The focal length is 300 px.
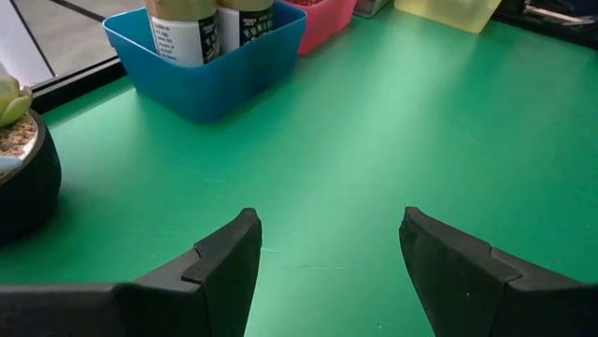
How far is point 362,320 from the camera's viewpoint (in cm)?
19.6

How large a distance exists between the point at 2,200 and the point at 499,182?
386mm

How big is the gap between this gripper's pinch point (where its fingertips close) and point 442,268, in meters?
0.041

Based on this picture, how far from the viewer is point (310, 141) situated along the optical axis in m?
0.305

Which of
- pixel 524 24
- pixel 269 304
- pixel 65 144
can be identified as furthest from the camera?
pixel 524 24

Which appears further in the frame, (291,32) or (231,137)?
(291,32)

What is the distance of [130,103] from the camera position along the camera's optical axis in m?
0.314

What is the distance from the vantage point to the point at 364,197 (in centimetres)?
26.4

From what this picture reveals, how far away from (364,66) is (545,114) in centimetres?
24.3

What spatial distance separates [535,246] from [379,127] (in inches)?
6.96

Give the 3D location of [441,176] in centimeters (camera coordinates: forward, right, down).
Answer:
(29.2, 13.6, 0.5)

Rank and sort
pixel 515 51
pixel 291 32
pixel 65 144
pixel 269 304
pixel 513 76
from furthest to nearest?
pixel 515 51 → pixel 513 76 → pixel 291 32 → pixel 65 144 → pixel 269 304

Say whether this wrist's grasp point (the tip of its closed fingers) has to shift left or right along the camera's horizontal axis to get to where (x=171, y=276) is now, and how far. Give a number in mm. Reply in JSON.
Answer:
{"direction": "left", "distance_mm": 36}

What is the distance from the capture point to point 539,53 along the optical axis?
0.523 metres

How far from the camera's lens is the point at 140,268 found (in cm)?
20.2

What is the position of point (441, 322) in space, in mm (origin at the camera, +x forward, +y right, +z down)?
(80, 37, 40)

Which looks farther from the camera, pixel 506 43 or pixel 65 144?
pixel 506 43

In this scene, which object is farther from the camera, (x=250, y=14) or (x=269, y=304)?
(x=250, y=14)

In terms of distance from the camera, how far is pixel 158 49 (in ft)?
0.900

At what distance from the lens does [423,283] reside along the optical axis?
3.48 inches

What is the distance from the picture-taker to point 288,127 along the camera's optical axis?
316 mm

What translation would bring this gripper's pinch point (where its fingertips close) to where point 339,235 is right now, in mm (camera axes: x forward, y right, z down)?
(127, 19, 31)

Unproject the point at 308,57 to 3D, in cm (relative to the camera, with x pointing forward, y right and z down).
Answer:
(42.2, 1.0, -15.9)

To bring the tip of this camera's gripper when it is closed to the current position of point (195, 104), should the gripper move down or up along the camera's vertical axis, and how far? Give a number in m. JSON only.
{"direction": "up", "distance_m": 0.082}

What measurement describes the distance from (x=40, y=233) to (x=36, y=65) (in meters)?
1.711

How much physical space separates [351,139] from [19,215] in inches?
10.57

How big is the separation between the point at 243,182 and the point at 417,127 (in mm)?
206
